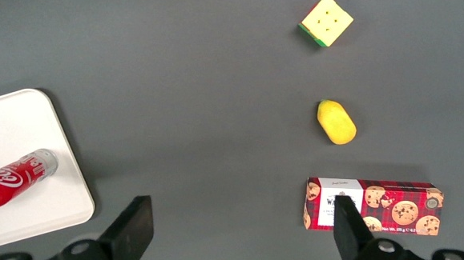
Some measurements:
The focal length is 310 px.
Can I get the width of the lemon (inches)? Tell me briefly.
In reality, the lemon is 1.7 in wide.
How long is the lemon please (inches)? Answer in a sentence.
A ruler laid along the lemon would read about 3.2 in.
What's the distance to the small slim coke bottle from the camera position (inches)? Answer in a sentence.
The picture puts the small slim coke bottle at a depth of 20.3 in.
